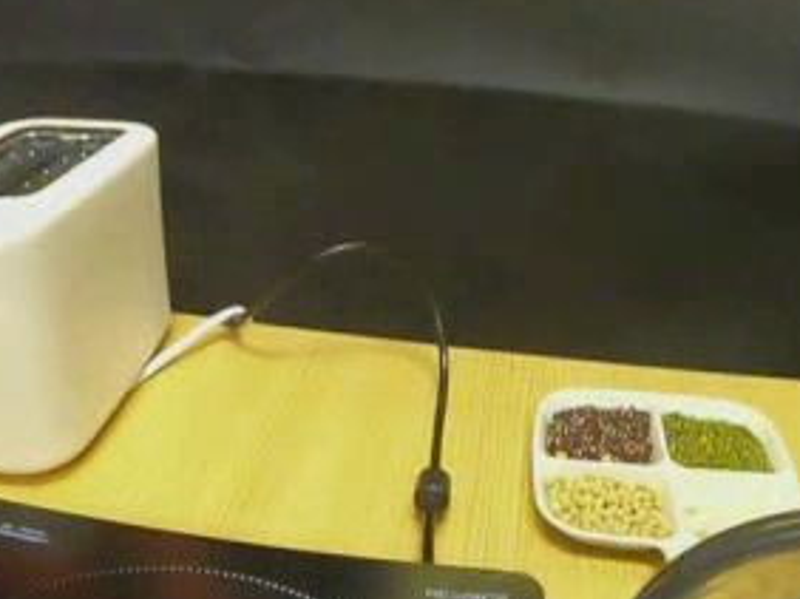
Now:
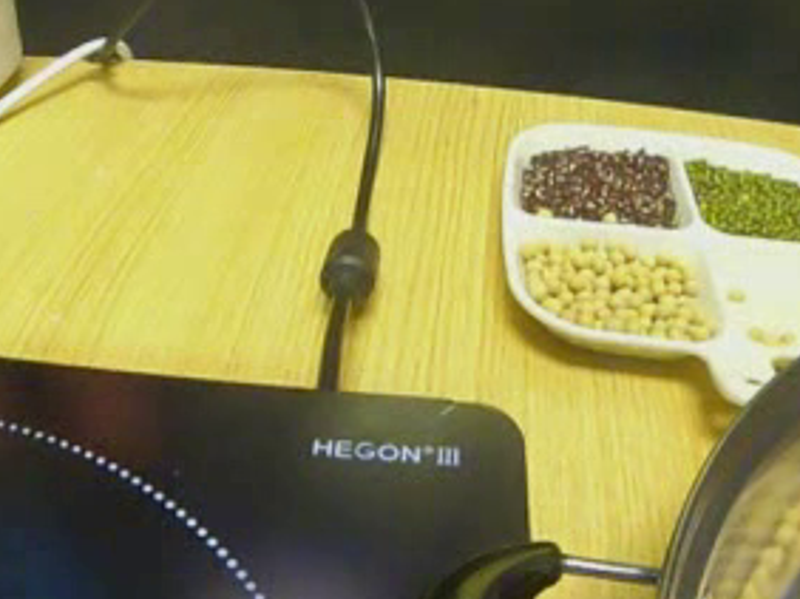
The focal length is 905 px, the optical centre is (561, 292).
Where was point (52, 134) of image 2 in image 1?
[206, 380]
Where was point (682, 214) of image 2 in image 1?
[656, 454]
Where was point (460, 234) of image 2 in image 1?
[504, 469]
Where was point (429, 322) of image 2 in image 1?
[484, 527]
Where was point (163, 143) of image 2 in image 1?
[289, 393]
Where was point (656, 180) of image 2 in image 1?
[640, 429]
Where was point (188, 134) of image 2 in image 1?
[307, 387]
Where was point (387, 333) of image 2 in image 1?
[456, 533]
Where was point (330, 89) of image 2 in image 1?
[407, 357]
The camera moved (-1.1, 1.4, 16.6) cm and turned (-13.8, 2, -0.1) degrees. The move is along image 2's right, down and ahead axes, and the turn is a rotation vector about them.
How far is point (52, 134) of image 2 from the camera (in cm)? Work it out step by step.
Same point in image 1: (206, 380)
Lens distortion: too large to triangulate
Depth ≈ 37.1 cm
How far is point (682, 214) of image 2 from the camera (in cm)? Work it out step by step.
Same point in image 1: (656, 454)
Lens distortion: too large to triangulate
Depth ≈ 35.9 cm
